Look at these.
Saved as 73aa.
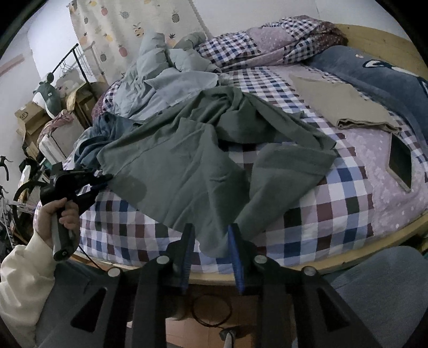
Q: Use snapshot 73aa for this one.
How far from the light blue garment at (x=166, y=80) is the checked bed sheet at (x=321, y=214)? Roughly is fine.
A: 27 in
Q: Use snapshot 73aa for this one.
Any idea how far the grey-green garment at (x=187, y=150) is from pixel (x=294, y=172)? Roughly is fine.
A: 7 in
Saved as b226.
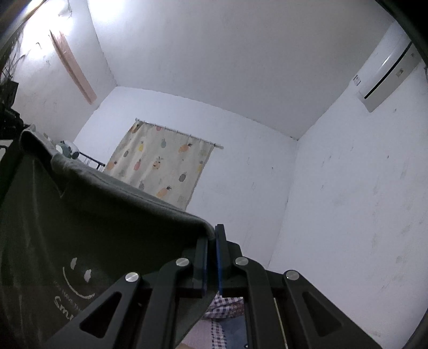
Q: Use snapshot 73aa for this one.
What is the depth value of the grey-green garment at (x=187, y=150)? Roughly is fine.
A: 11 in
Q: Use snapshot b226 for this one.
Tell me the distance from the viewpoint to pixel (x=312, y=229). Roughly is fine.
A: 46 in
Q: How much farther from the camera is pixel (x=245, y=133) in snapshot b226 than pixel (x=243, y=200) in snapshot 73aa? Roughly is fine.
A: 75 in
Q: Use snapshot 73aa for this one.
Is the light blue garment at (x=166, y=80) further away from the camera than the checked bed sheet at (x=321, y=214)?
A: Yes
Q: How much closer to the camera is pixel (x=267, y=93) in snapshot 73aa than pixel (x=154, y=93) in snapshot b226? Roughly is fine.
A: 69 in
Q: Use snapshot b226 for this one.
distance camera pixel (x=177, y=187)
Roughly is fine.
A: 73 in
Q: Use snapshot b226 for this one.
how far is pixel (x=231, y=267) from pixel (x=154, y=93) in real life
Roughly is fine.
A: 109 in
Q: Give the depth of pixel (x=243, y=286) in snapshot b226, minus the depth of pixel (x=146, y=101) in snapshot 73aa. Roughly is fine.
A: -22 in
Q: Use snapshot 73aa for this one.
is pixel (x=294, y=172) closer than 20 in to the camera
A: Yes
